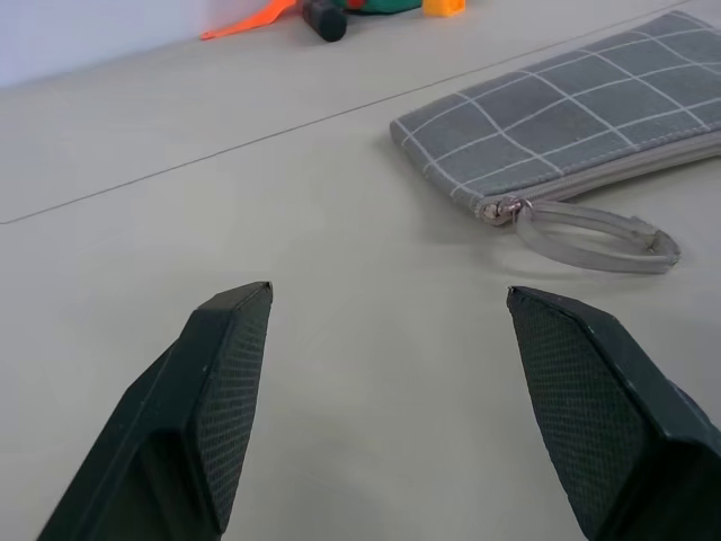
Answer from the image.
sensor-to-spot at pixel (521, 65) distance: 33 centimetres
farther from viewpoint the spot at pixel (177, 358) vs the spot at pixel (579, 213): the spot at pixel (579, 213)
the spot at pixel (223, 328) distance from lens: 7 centimetres
